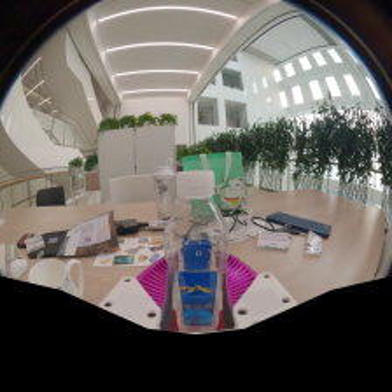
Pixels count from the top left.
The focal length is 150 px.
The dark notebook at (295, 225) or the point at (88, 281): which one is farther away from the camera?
Probably the dark notebook at (295, 225).

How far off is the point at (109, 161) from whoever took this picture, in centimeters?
It's roughly 248.2 centimeters from the lens.

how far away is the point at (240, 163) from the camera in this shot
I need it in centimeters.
About 60.7 centimeters.

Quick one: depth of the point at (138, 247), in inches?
The camera is 15.4 inches from the point at (138, 247).

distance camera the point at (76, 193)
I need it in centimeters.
That's 262.5 centimeters.

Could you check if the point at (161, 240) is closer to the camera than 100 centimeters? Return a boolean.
True

